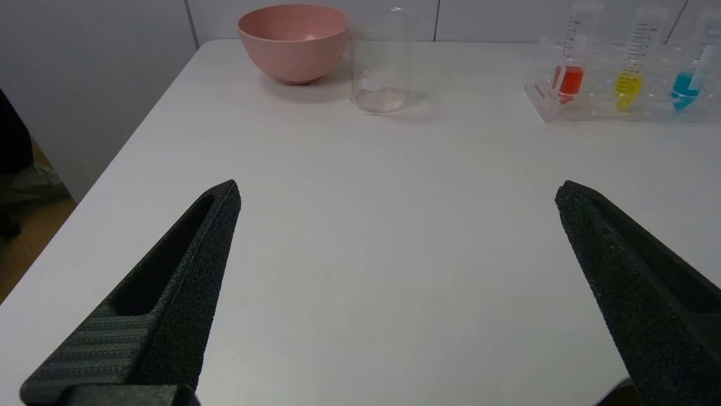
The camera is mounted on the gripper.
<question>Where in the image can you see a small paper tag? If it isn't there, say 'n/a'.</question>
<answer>n/a</answer>
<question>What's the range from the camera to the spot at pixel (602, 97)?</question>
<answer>19.0 inches</answer>
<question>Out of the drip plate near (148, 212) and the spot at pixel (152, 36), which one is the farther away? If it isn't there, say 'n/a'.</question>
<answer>n/a</answer>
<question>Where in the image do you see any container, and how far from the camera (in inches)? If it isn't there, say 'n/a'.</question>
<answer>(380, 61), 17.9 inches</answer>
